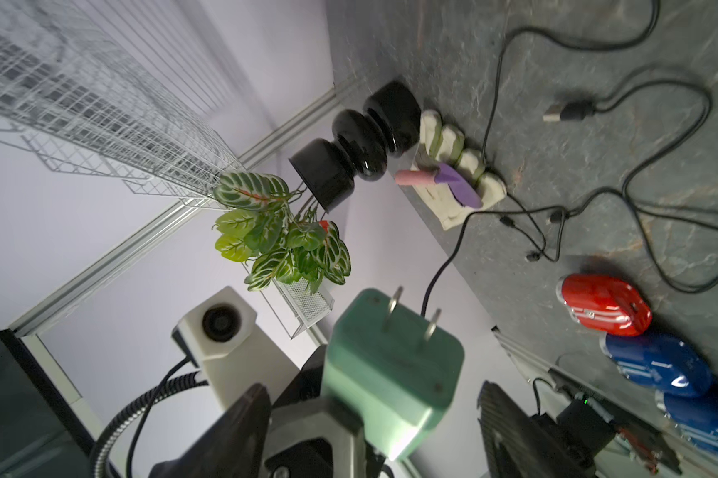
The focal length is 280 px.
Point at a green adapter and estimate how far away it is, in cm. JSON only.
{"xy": [392, 359], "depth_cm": 8.3}
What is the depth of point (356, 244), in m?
0.732
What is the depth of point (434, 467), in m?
0.760
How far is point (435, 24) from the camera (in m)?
0.262
